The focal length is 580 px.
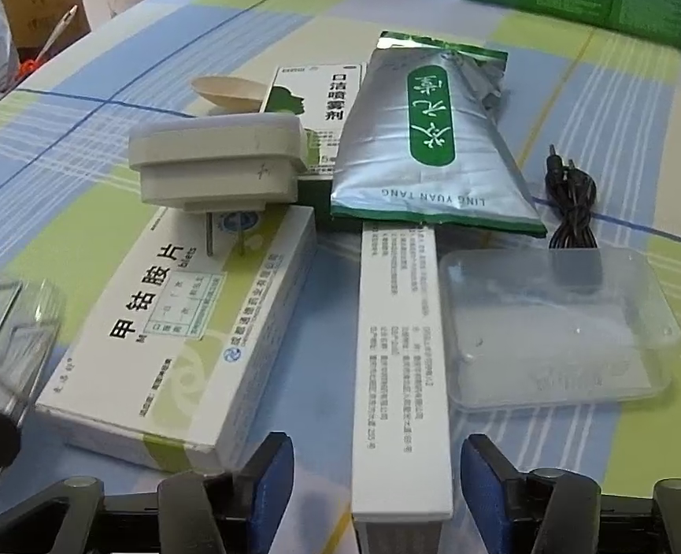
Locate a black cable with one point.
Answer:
(571, 202)

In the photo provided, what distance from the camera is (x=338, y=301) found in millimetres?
241

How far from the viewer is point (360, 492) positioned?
142 millimetres

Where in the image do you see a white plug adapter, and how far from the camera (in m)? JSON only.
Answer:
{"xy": [221, 163], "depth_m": 0.202}

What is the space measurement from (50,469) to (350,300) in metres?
0.14

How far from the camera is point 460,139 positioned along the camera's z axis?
23.7 centimetres

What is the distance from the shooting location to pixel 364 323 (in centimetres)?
18.2

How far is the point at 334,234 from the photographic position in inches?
10.57

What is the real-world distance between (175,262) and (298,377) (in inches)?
2.66

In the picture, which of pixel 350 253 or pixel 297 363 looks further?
pixel 350 253

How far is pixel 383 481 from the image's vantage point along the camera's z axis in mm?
144

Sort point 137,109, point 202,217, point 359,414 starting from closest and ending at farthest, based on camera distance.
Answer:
point 359,414, point 202,217, point 137,109

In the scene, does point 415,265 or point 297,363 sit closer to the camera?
point 415,265

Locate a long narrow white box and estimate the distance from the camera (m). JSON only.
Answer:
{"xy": [400, 384], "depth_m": 0.165}

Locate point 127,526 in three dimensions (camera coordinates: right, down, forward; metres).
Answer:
(-0.035, 0.040, 0.086)

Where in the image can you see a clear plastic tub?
[560,329]

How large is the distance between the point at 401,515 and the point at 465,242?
133 mm

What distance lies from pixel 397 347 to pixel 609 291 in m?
0.09

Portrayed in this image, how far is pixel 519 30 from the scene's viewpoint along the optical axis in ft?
1.39

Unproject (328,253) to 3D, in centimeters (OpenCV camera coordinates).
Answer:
(-0.5, -1.0, 26.1)

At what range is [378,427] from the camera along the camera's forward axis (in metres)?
0.15
